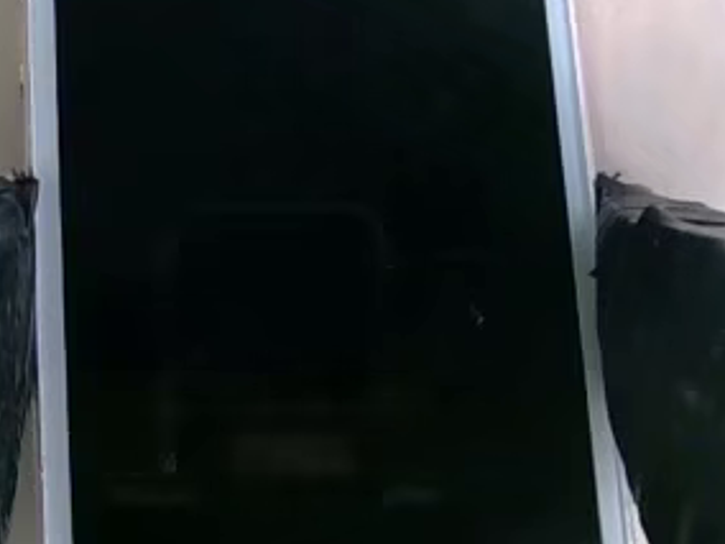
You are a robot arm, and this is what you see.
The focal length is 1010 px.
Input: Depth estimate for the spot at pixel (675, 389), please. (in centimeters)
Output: 8.6 centimeters
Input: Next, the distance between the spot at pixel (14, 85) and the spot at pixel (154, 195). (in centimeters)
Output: 2.4 centimeters
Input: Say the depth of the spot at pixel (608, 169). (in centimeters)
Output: 11.2 centimeters
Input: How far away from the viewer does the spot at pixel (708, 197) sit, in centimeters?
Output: 11.2 centimeters
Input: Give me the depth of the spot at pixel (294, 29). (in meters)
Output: 0.098 meters
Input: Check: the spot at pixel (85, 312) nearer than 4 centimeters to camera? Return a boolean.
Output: false
